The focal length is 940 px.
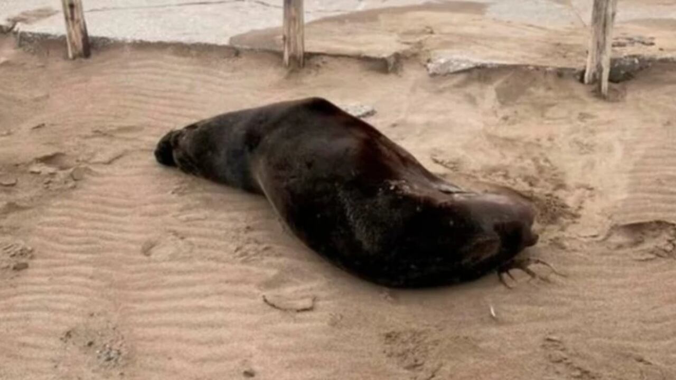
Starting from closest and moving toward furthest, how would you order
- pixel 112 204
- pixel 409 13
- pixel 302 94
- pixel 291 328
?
pixel 291 328 → pixel 112 204 → pixel 302 94 → pixel 409 13

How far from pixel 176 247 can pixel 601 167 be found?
109 inches

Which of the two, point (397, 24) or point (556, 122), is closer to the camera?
point (556, 122)

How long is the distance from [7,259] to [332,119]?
2.07 m

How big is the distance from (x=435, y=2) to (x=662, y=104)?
2811 mm

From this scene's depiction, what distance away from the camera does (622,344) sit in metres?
4.55

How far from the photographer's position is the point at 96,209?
598 cm

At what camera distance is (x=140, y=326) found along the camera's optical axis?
15.9ft

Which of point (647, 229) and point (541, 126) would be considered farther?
point (541, 126)

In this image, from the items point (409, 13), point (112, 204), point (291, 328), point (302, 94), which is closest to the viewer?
point (291, 328)

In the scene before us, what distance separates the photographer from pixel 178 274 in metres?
5.27

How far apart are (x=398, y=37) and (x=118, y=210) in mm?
3145

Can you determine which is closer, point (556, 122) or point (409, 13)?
point (556, 122)

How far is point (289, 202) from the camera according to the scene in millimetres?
5250

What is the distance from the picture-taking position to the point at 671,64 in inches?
284

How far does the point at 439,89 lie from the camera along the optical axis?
7270 millimetres

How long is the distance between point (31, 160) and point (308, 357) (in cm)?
300

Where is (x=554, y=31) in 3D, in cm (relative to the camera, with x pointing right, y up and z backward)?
(184, 135, -803)

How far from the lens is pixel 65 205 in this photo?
6035 mm

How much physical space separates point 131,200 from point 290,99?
5.50ft

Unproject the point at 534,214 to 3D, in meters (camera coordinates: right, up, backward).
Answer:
(1.09, -0.14, -5.26)

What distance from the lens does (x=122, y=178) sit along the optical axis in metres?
6.38

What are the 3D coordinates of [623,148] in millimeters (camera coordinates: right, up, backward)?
(1922, 279, -6348)
